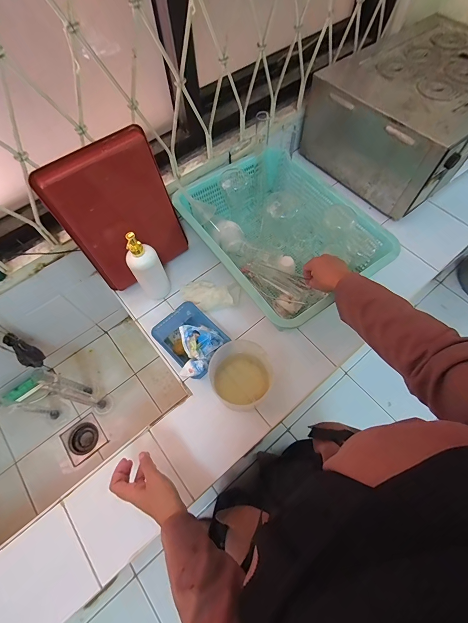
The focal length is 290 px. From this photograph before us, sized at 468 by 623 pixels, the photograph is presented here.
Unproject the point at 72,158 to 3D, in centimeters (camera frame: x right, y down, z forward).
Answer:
(-30.5, -29.1, 54.3)

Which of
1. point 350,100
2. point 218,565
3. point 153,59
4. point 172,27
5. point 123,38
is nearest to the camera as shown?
point 218,565

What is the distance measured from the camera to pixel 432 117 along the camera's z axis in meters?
0.657

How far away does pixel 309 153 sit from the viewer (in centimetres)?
93.3

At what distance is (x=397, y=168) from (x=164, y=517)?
906 millimetres

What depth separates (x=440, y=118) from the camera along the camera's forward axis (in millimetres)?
661

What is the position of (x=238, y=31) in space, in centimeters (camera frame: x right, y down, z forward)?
(0.9, -59.1, 60.4)

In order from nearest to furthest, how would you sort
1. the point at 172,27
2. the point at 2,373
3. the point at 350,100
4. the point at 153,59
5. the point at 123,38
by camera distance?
1. the point at 123,38
2. the point at 172,27
3. the point at 153,59
4. the point at 350,100
5. the point at 2,373

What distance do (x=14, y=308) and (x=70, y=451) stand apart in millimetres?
442

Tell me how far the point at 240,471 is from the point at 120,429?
0.709 metres

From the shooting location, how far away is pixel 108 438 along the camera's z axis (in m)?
0.864

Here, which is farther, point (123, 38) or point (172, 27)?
point (172, 27)

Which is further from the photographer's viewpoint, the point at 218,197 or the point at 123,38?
the point at 218,197

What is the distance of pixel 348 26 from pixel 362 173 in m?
0.394

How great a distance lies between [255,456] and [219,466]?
82.3 cm

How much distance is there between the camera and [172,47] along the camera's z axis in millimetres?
590

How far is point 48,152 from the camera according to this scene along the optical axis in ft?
1.698

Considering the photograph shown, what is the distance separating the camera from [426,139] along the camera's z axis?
64.5 centimetres

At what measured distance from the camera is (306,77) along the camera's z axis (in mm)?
794

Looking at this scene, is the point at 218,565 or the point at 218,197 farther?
the point at 218,197

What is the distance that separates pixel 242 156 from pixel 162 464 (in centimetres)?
80.8

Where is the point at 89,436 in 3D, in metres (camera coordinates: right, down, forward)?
(-0.437, 0.379, 0.866)

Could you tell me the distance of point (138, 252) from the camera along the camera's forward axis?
60.3 cm
